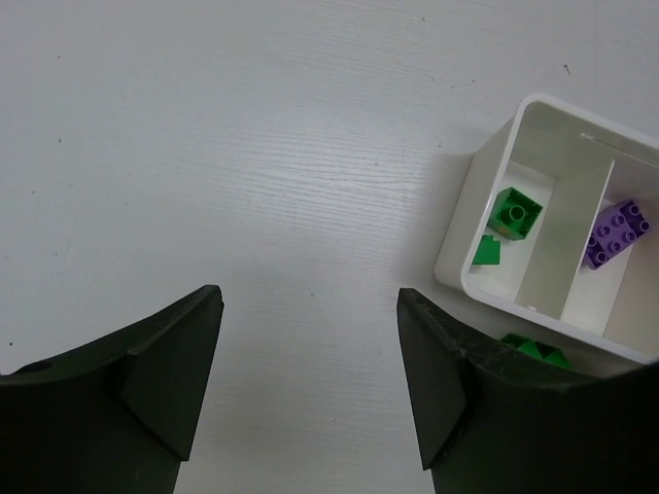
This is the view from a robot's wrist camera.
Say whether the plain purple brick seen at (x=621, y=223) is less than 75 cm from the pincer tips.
Yep
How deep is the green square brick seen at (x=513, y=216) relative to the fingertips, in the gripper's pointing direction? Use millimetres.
159 mm
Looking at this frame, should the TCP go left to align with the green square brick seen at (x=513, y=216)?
Nope
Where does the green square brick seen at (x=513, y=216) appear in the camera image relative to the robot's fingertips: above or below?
Above
